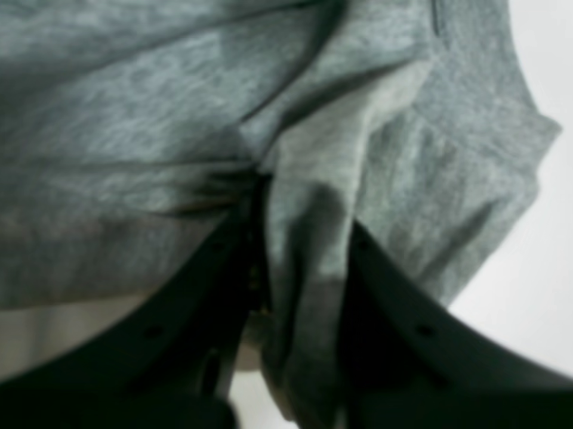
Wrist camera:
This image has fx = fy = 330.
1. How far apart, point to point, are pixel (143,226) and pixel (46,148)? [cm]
4.0
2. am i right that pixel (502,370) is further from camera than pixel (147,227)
No.
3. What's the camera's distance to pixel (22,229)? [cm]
10.9
